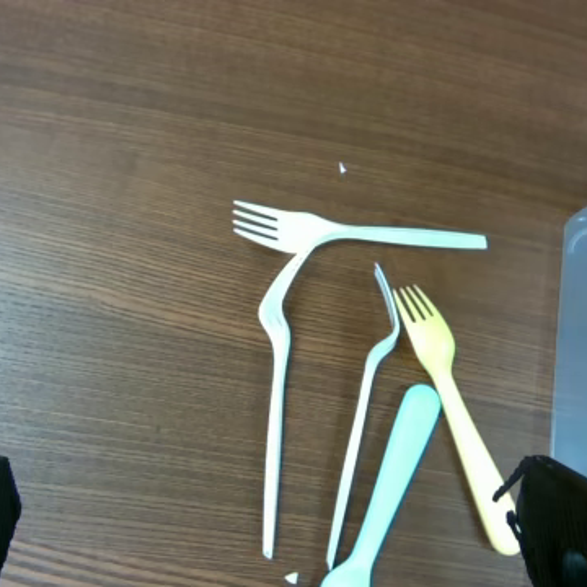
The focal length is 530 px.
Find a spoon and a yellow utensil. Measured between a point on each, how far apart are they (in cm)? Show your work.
Spoon: at (419, 408), depth: about 30.5 cm
Yellow utensil: at (429, 335), depth: about 31.5 cm
Gap in the image plane: about 4.2 cm
Depth gap = 31.5 - 30.5 = 1.0 cm
Total distance = sqrt(gap in the image plane^2 + depth gap^2) = sqrt(4.2^2 + 1.0^2) = 4.3 cm
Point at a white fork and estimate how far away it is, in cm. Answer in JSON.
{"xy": [289, 230], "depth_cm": 32.5}
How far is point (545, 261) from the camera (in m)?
0.346
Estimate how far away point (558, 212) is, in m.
0.358
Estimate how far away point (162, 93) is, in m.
0.340
